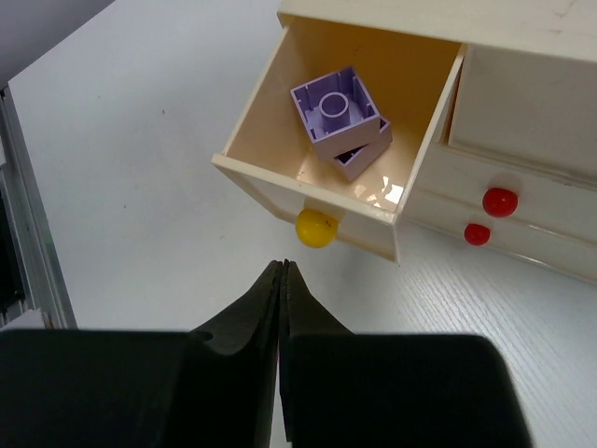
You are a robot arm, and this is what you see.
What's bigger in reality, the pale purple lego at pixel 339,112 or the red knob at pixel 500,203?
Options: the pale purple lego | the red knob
the pale purple lego

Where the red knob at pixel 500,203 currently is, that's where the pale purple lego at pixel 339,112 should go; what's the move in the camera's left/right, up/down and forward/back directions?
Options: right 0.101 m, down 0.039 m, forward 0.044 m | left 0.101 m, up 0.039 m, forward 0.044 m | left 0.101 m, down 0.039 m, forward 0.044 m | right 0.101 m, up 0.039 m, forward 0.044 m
right 0.101 m, down 0.039 m, forward 0.044 m

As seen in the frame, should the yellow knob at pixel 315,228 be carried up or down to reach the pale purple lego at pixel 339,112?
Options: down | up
up

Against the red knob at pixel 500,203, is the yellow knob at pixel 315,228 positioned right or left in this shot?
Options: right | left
left

